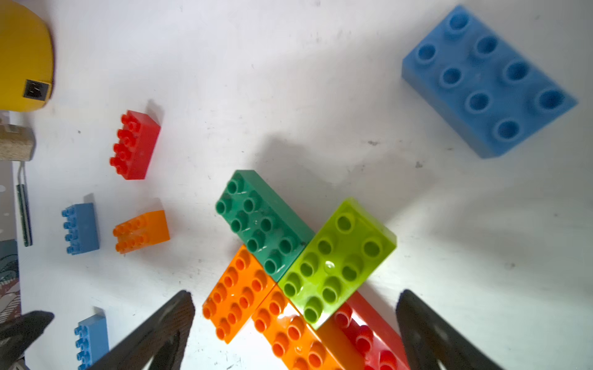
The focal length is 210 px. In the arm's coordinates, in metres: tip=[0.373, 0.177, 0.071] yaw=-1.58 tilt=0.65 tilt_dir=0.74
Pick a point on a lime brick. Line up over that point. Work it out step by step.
Lime brick: pixel (337, 256)
Where the gripper would land: (313, 281)
Error right in the picture ≈ 0.014 m
Error up in the picture ≈ 0.015 m
Picture right, in the arm's axes = (cos(yaw), sin(yaw)) = (cos(-1.58), sin(-1.58)) = (-0.009, -1.000)
Picture up, in the arm's axes = (-sin(yaw), cos(yaw)) = (1.000, -0.009)
Move = error right × picture right + error up × picture up = 0.014 × (-0.009, -1.000) + 0.015 × (1.000, -0.009) = (0.015, -0.014) m
Goal = tip + move = (0.373, 0.177) + (0.015, -0.014) = (0.388, 0.163) m
Distance to move = √(0.015² + (-0.014)²) = 0.021 m
Lined up to begin with (within 0.02 m)? 0.021 ≥ 0.02, so no
